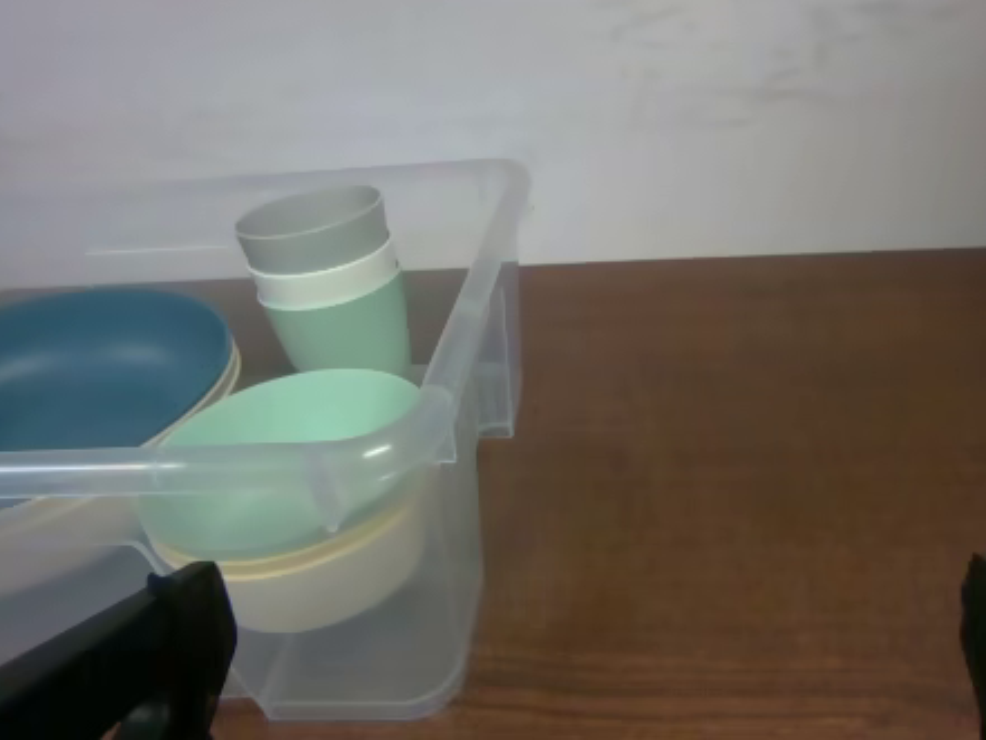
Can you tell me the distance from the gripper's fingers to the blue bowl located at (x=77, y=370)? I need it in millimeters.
446mm in a straight line.

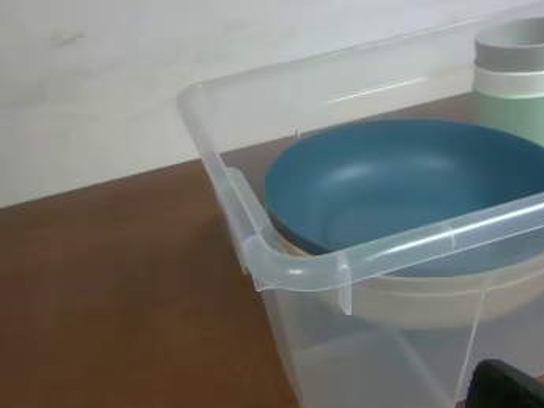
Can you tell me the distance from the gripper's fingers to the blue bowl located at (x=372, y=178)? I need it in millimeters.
349mm in a straight line.

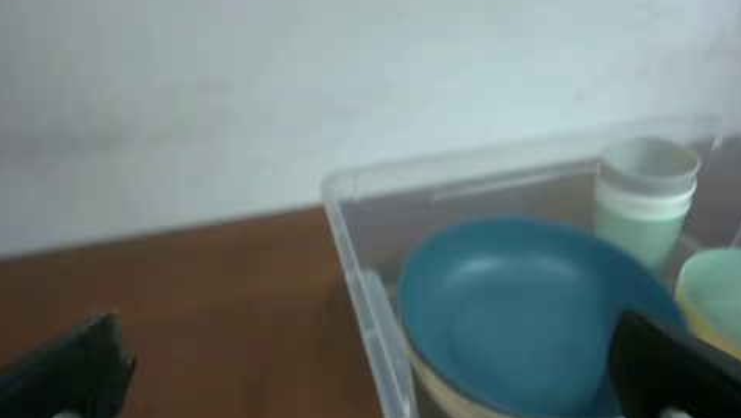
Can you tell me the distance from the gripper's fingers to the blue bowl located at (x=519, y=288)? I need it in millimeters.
373mm in a straight line.

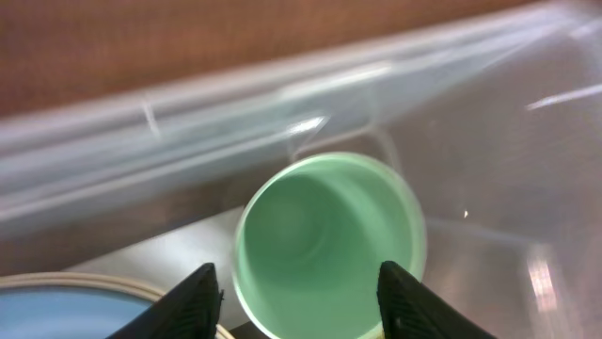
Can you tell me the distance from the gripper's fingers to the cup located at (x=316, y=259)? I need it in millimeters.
111mm in a straight line.

